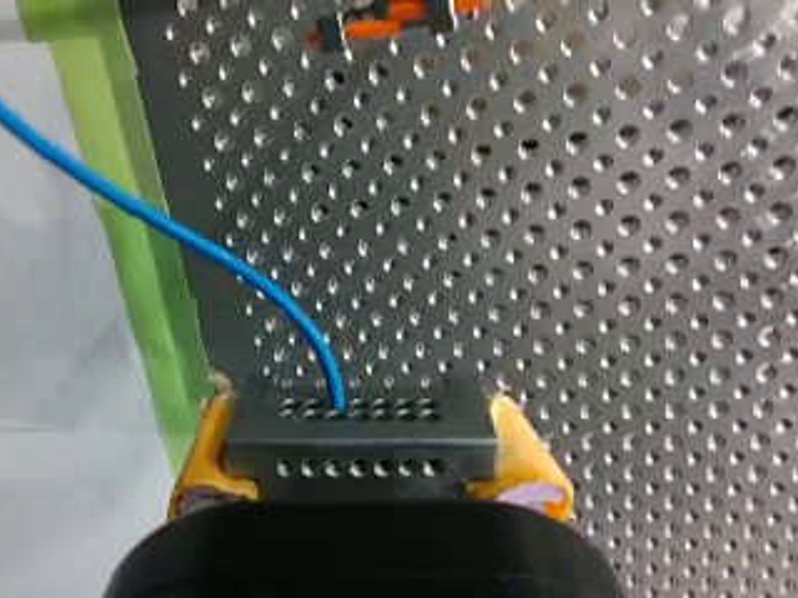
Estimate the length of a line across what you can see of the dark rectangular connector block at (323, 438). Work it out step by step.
Real size ≈ 3.9 cm
Endpoints: (228, 437), (495, 441)
Size in the image = √((495 − 228)² + (441 − 437)²) = 267 px
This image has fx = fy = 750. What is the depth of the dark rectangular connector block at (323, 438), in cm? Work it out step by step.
Distance from the camera = focal length × real size ÷ size in the image = 750 × 3.9 ÷ 267 = 11.0 cm
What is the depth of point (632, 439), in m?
0.39
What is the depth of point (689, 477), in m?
0.39
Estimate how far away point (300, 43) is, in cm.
32.7
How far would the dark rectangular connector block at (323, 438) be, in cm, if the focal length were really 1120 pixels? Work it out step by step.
Distance from the camera = focal length × real size ÷ size in the image = 1120 × 3.9 ÷ 267 = 16.4 cm
